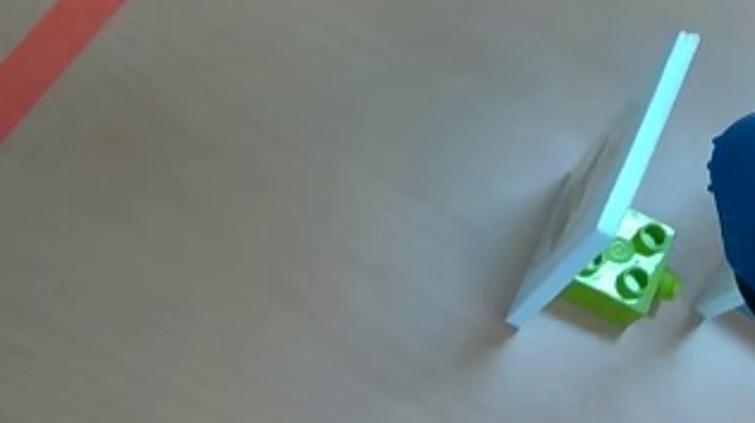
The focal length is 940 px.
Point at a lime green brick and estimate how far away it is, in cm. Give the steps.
Location: (627, 278)
Opposite edges: (598, 317), (671, 228)
Size in pixels = √((671 - 598)² + (317 - 228)²) = 115 px
Physical size ≈ 3.8 cm
Depth = focal length × physical size / size in pixels = 940 × 3.8 / 115 = 31.1 cm
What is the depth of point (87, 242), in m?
0.31
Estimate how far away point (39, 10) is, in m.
0.34
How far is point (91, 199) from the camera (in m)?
0.31
